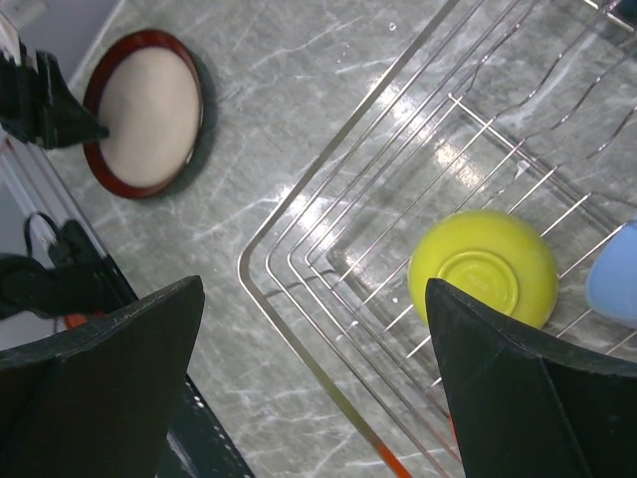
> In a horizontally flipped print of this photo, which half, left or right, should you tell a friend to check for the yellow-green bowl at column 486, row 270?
left
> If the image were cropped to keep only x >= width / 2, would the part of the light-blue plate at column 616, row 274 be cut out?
no
